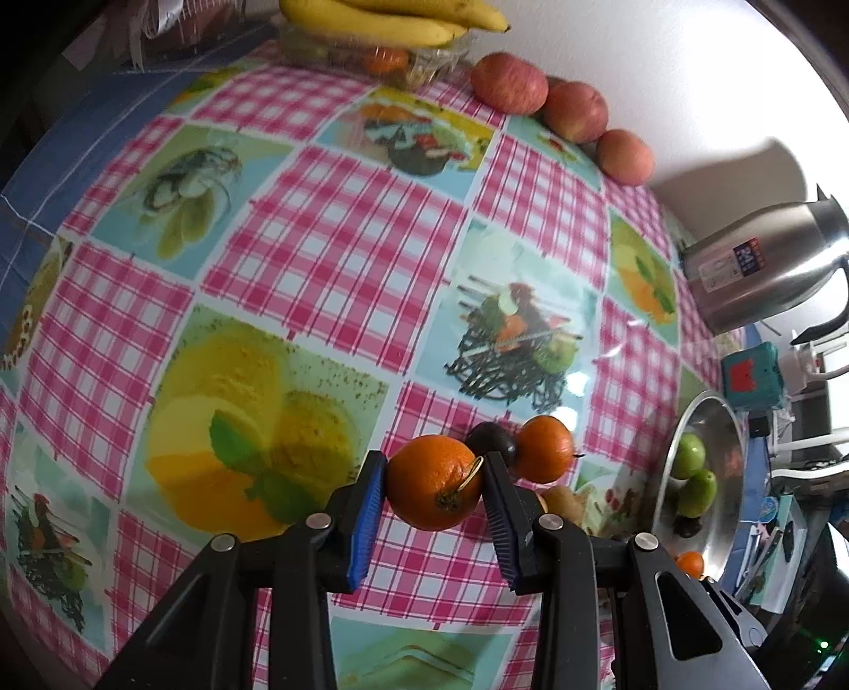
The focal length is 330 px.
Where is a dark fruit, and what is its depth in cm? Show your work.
Pixel: (487, 437)
Endpoints: (468, 433), (515, 448)
Size in pixels = √((515 − 468)² + (448 − 433)²) = 49 px
Actual size ≈ 2.5 cm
Depth = focal length × actual size ÷ size in pixels = 330 × 2.5 ÷ 49 = 16.8 cm
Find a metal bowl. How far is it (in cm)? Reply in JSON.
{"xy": [709, 415], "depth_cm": 23.9}
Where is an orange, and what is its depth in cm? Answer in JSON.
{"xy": [544, 441], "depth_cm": 15.1}
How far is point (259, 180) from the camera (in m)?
0.16
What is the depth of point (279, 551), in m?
0.06
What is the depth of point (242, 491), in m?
0.13
